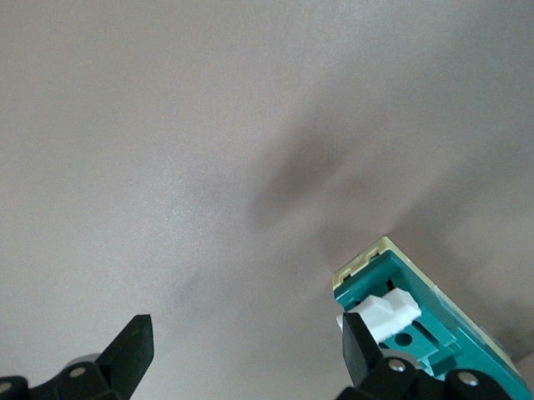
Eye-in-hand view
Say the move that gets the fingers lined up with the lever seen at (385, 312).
6.7cm to the right; 0.7cm up

